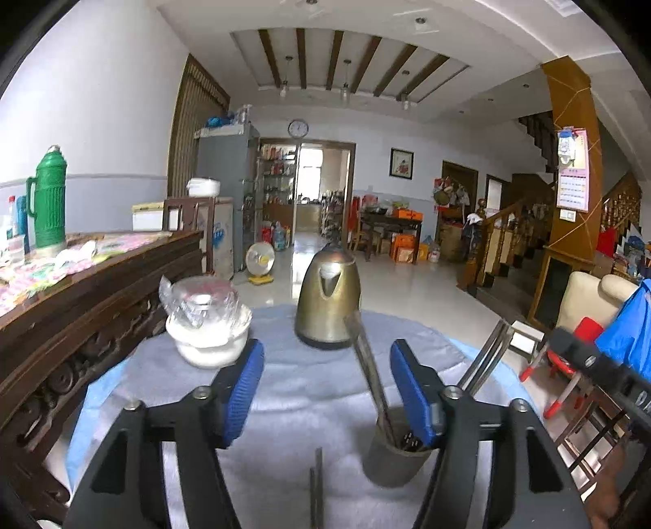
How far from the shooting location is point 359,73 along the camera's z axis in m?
2.480

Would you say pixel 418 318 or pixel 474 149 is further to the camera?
pixel 474 149

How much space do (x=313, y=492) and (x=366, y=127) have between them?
4.955m

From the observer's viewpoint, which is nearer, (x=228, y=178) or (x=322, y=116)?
(x=228, y=178)

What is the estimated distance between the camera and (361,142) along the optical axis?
4.110 metres

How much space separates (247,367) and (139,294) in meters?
0.576

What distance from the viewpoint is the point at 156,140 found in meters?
1.607

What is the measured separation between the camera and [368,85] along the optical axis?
9.517 ft

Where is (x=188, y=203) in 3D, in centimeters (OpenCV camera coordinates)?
(-85.5, -48.1, 136.6)

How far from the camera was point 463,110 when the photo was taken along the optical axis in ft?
10.322

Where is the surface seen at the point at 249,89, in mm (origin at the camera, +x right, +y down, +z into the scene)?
(-1169, -2961, 2933)

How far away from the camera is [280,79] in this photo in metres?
2.751

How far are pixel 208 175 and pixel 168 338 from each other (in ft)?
8.482

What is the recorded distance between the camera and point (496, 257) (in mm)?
2688

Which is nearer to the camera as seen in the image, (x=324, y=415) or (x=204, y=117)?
(x=324, y=415)

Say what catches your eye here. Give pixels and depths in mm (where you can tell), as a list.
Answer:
- clear glossy plastic wrap (202, 301)
- white glazed bowl (208, 346): 391 mm

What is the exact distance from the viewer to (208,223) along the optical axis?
141.1 cm

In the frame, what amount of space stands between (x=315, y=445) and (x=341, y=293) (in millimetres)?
307
